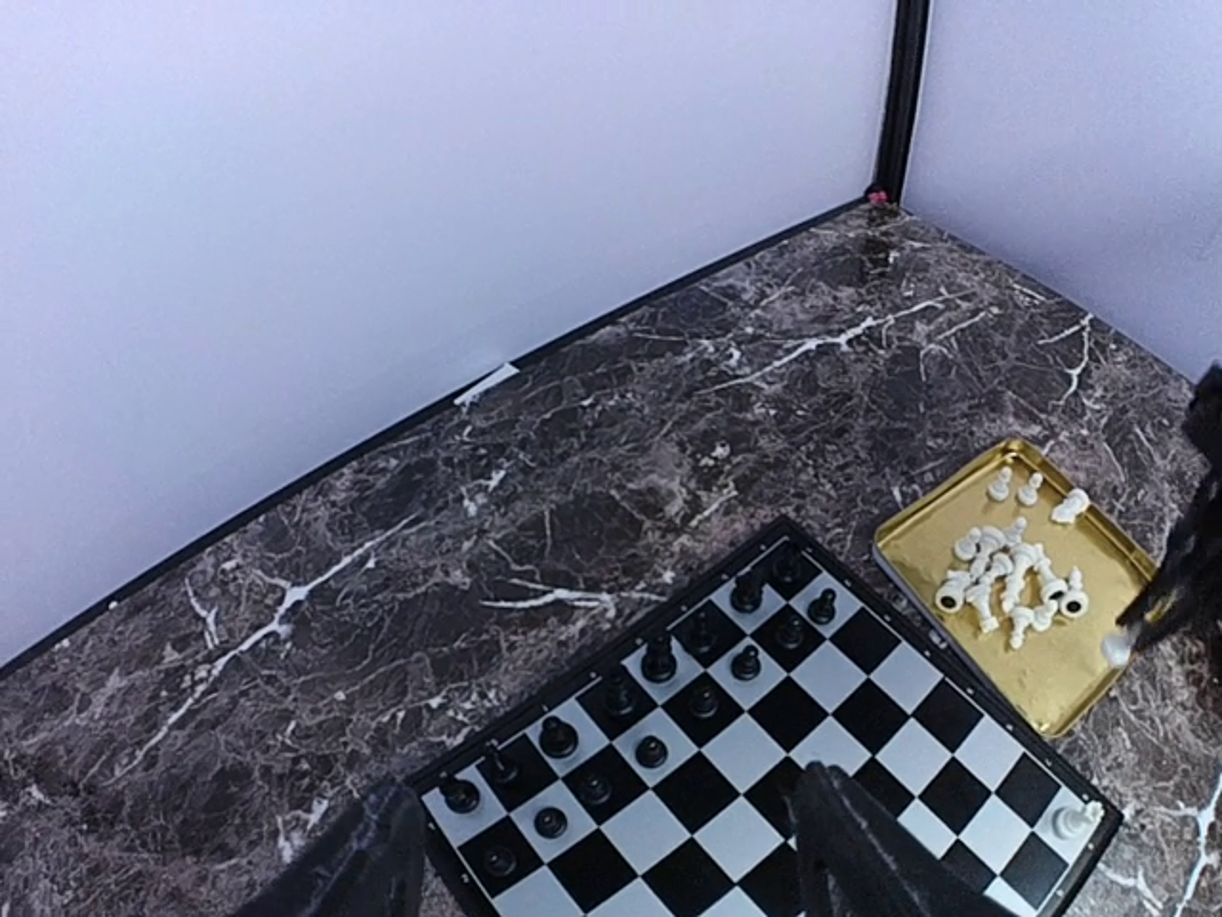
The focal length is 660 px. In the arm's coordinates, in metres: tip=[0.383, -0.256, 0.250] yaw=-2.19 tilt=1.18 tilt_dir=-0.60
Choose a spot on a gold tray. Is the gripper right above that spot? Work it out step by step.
Gold tray: pixel (1054, 679)
Where the gripper would land: (634, 913)
Gap right in the image ≈ 0.258 m
Gap up in the image ≈ 0.093 m
Image right, in the arm's axes = (cos(yaw), sin(yaw)) = (cos(-2.19), sin(-2.19)) = (-0.580, -0.814)
Image up, in the arm's axes = (-sin(yaw), cos(yaw)) = (0.814, -0.580)
Move = gap right × image right + gap up × image up = 0.258 × (-0.580, -0.814) + 0.093 × (0.814, -0.580) = (-0.074, -0.264) m
Goal = tip + move = (0.383, -0.256) + (-0.074, -0.264) = (0.309, -0.520) m
Length of the move = √((-0.074)² + (-0.264)²) = 0.274 m
Lined up (within 0.02 m)? 0.274 ≥ 0.02, so no
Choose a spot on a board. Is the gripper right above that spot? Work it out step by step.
Board: pixel (684, 835)
Where the gripper would land: (634, 913)
Gap right in the image ≈ 0.025 m
Gap up in the image ≈ 0.036 m
Image right, in the arm's axes = (cos(yaw), sin(yaw)) = (cos(-2.19), sin(-2.19)) = (-0.580, -0.814)
Image up, in the arm's axes = (-sin(yaw), cos(yaw)) = (0.814, -0.580)
Move = gap right × image right + gap up × image up = 0.025 × (-0.580, -0.814) + 0.036 × (0.814, -0.580) = (0.015, -0.041) m
Goal = tip + move = (0.383, -0.256) + (0.015, -0.041) = (0.398, -0.297) m
Length of the move = √(0.015² + (-0.041)²) = 0.044 m
Lined up (within 0.02 m)? 0.044 ≥ 0.02, so no
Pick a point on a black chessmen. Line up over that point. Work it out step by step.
Black chessmen: pixel (659, 663)
Where the gripper would land: (634, 913)
Gap right in the image ≈ 0.018 m
Gap up in the image ≈ 0.123 m
Image right, in the arm's axes = (cos(yaw), sin(yaw)) = (cos(-2.19), sin(-2.19)) = (-0.580, -0.814)
Image up, in the arm's axes = (-sin(yaw), cos(yaw)) = (0.814, -0.580)
Move = gap right × image right + gap up × image up = 0.018 × (-0.580, -0.814) + 0.123 × (0.814, -0.580) = (0.090, -0.086) m
Goal = tip + move = (0.383, -0.256) + (0.090, -0.086) = (0.473, -0.342) m
Length of the move = √(0.090² + (-0.086)²) = 0.124 m
Lined up to begin with (within 0.02 m)? 0.124 ≥ 0.02, so no
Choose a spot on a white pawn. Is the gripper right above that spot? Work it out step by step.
White pawn: pixel (999, 488)
Where the gripper would land: (634, 913)
Gap right in the image ≈ 0.268 m
Gap up in the image ≈ 0.235 m
Image right, in the arm's axes = (cos(yaw), sin(yaw)) = (cos(-2.19), sin(-2.19)) = (-0.580, -0.814)
Image up, in the arm's axes = (-sin(yaw), cos(yaw)) = (0.814, -0.580)
Move = gap right × image right + gap up × image up = 0.268 × (-0.580, -0.814) + 0.235 × (0.814, -0.580) = (0.036, -0.354) m
Goal = tip + move = (0.383, -0.256) + (0.036, -0.354) = (0.419, -0.610) m
Length of the move = √(0.036² + (-0.354)²) = 0.356 m
Lined up (within 0.02 m)? 0.356 ≥ 0.02, so no
